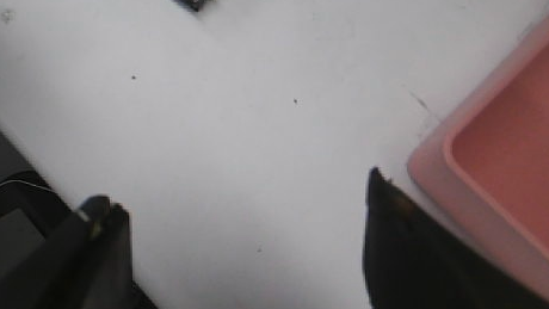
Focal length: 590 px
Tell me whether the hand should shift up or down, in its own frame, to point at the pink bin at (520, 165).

down

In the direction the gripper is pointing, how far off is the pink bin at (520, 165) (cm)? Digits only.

22.7

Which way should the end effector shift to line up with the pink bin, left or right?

right

